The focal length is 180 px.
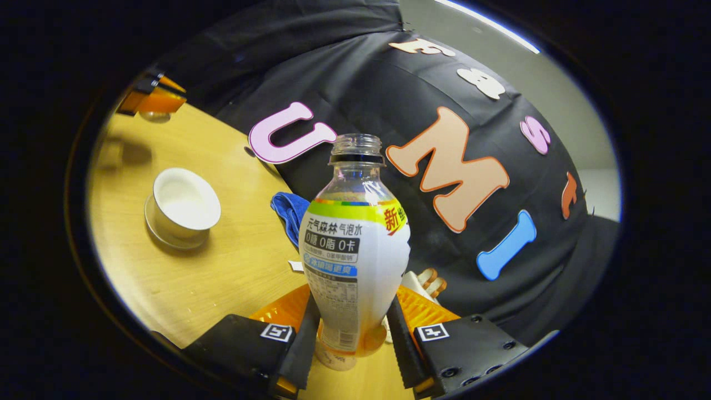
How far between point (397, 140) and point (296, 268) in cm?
51.7

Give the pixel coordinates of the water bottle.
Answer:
[356,250]

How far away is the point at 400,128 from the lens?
0.550m

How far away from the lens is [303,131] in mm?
634

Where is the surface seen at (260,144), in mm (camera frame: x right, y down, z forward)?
(-371, -266, 586)

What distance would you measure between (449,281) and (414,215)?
0.292 metres

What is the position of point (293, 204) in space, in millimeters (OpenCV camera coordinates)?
(-165, 0, 453)

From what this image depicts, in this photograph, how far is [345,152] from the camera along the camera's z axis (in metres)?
0.089

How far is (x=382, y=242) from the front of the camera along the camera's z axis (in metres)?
0.077

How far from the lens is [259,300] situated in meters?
0.181

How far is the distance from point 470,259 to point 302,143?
2.495ft

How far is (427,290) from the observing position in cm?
35.9

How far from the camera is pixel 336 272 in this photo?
76 millimetres

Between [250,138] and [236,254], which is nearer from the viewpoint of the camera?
[236,254]

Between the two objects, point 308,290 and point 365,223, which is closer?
point 365,223

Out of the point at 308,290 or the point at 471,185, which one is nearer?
the point at 308,290

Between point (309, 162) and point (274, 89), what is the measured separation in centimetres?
42.7

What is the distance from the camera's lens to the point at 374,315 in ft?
0.296
